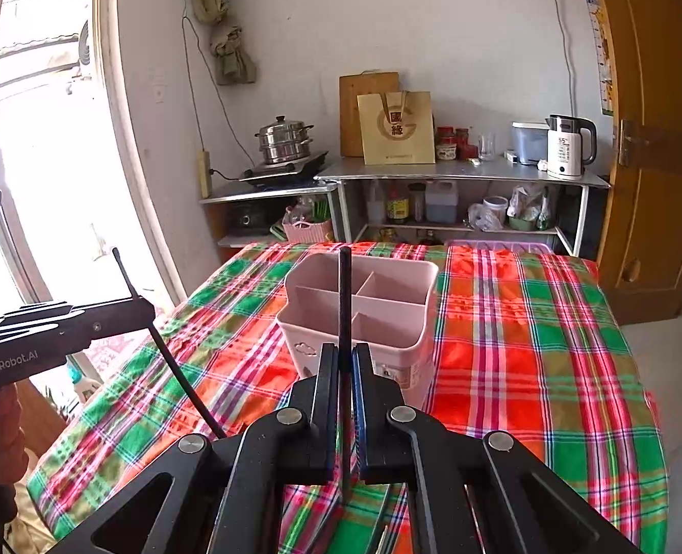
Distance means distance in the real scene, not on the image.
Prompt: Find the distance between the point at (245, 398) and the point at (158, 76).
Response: 146.7 cm

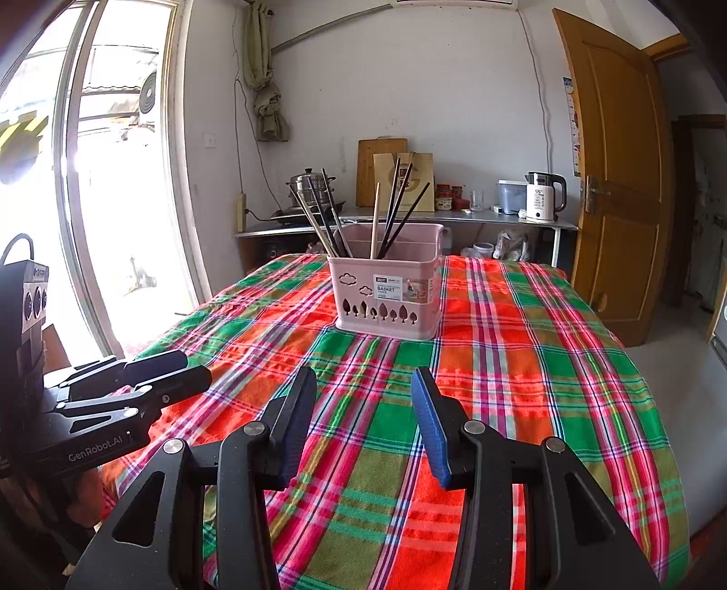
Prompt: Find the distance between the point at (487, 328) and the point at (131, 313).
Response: 309.0 cm

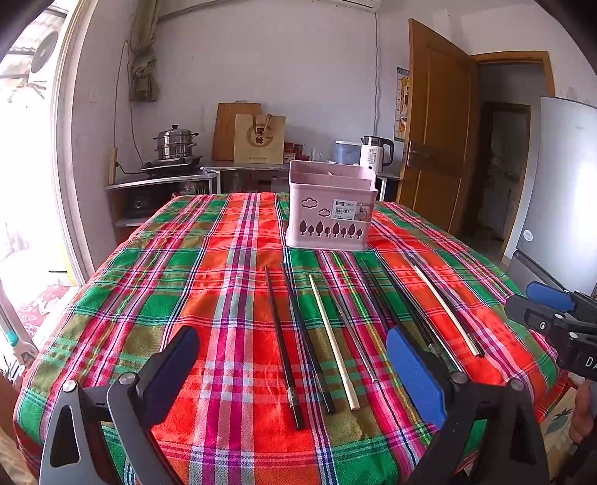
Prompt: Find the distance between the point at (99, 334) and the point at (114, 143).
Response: 149.6 cm

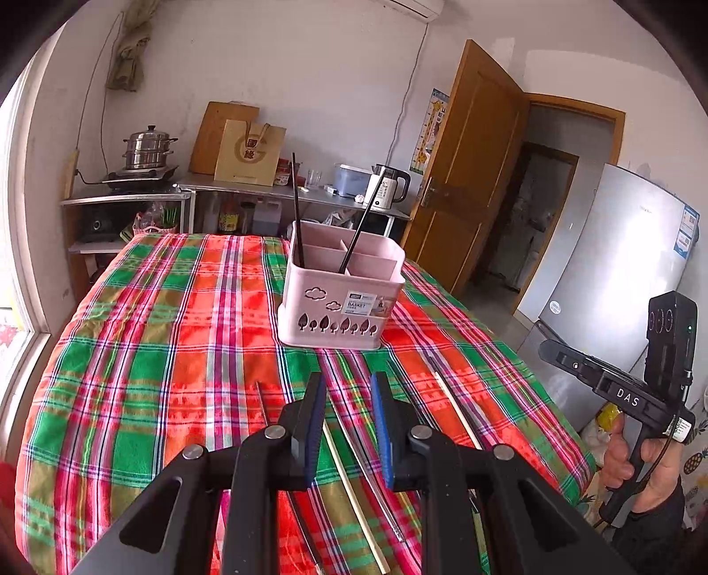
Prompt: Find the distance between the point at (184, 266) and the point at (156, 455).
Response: 36.5 cm

